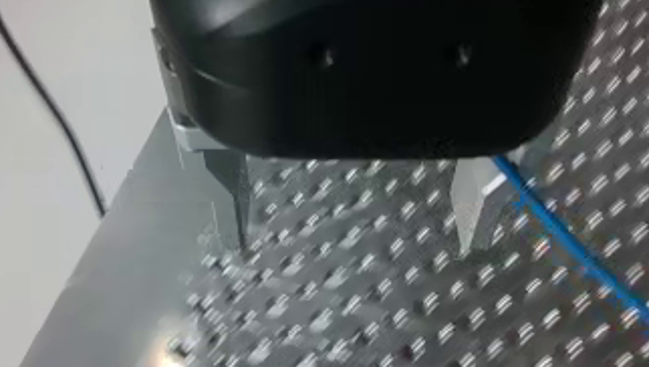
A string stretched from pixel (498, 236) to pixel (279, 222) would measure 10 cm.
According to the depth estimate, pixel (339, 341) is 26 cm from the camera.
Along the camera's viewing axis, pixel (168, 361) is 25 cm out.
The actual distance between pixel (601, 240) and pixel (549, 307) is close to 4 cm.
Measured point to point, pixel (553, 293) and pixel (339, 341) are 9 cm apart.
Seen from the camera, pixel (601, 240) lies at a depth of 28 cm.
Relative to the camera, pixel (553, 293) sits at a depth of 27 cm.
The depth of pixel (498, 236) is 28 cm.
